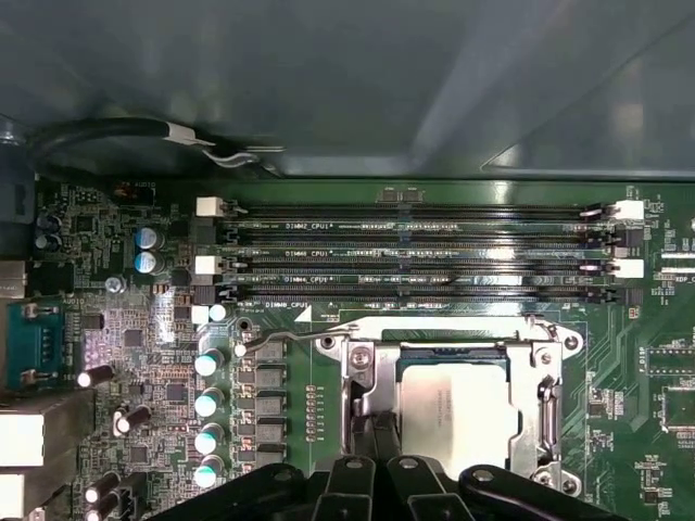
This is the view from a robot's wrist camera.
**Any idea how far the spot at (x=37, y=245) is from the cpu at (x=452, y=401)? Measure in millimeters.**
around 166 mm

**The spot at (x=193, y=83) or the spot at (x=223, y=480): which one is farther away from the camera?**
the spot at (x=223, y=480)

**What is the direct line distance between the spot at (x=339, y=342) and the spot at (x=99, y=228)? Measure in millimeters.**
around 104 mm

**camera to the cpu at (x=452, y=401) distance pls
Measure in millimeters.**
around 159 mm

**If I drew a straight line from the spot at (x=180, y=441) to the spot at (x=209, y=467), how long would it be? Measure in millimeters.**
around 17 mm

